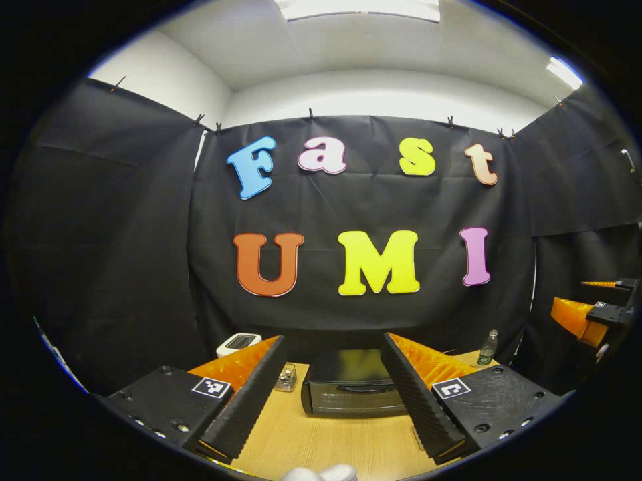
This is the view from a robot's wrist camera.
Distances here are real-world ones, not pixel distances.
**Question:** How much distance lies between the point at (368,250) and the point at (233,151), point to point?
**Answer:** 80.8 centimetres

**Question:** camera to the point at (181,196) distance pls
**Answer:** 76.5 centimetres

**Question:** Are the camera and the point at (368,250) more than 200 centimetres apart? True or false?
**Answer:** false

**Question:** How far is the point at (273,135) from where the picture was taken?
**Answer:** 87.2 centimetres

**Question:** Give an estimate of the distance between the point at (181,196) and the point at (479,198).
**Answer:** 131.6 centimetres

